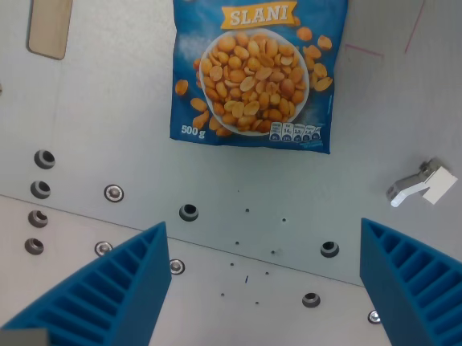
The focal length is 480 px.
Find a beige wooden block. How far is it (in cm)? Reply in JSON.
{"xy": [49, 28], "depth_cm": 39.8}
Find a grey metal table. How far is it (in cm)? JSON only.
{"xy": [264, 266], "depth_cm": 48.5}
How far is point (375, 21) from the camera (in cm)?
39.5
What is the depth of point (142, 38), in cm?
40.1
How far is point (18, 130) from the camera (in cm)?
43.3
